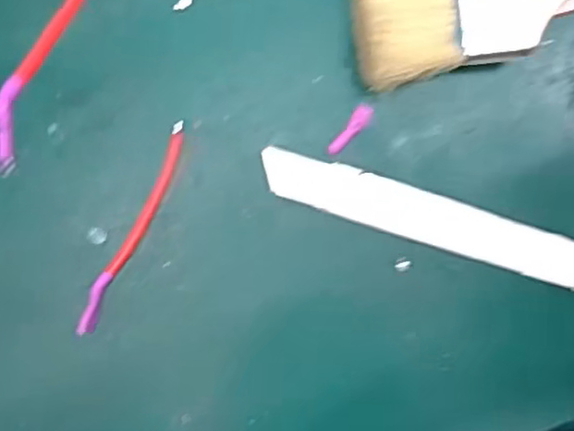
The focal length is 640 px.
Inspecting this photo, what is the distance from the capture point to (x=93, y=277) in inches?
11.14

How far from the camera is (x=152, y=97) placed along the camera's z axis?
11.27 inches

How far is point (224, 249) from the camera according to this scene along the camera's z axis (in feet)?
0.949

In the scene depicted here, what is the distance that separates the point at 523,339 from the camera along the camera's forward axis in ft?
0.958

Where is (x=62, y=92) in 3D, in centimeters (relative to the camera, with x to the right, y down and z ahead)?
(-9.5, -5.2, 28.3)

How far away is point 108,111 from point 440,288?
167mm

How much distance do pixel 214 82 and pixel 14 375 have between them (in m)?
0.154

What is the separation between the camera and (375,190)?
0.936 feet

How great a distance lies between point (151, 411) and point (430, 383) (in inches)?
4.98

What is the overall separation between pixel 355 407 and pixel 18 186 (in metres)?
0.176

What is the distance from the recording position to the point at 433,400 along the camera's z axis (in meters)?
0.289

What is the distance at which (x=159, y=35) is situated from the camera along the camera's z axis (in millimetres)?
286

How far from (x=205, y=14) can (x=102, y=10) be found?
43mm

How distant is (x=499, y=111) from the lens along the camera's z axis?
0.292 meters

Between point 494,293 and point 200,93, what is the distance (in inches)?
6.31

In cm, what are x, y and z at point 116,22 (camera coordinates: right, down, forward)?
(-7.2, -8.2, 28.4)

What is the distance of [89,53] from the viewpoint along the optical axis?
0.283 m

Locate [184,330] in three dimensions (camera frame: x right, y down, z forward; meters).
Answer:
(-0.045, 0.051, 0.287)
